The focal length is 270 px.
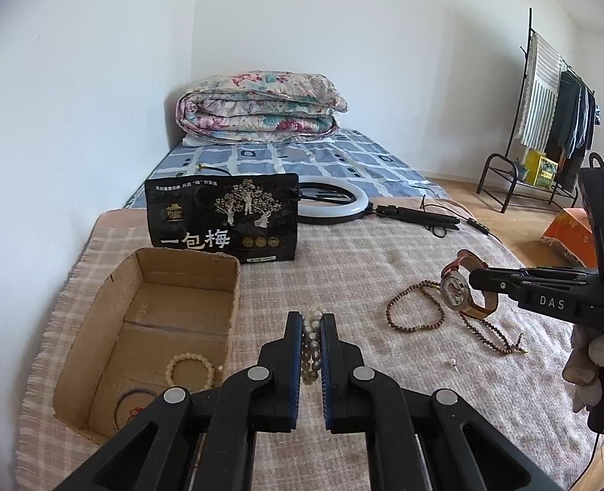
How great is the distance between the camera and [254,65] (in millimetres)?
1273

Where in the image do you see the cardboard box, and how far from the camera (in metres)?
[103, 309], 0.256 metres

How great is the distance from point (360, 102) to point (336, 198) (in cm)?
120.1

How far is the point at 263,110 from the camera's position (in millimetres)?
1028

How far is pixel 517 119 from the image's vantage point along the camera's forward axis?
4.289ft

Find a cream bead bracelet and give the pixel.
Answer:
[190, 366]

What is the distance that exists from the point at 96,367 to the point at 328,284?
13.40 inches

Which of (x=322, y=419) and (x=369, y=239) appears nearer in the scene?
(x=322, y=419)

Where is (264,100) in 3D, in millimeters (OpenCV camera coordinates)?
(-159, -603, 1004)

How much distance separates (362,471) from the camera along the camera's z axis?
0.186m

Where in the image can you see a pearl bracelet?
[311,344]

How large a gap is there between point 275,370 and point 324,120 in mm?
1201

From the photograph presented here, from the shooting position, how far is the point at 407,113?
159.1 centimetres

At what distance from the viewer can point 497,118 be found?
1.645 meters

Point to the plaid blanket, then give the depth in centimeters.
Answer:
(352, 256), 46.3 centimeters

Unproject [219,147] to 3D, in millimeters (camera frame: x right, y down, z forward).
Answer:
(-348, -411, 1040)

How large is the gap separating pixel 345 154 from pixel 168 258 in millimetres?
862

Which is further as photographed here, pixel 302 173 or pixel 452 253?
pixel 302 173

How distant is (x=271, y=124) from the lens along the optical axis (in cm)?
106.5

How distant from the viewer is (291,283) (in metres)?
0.399
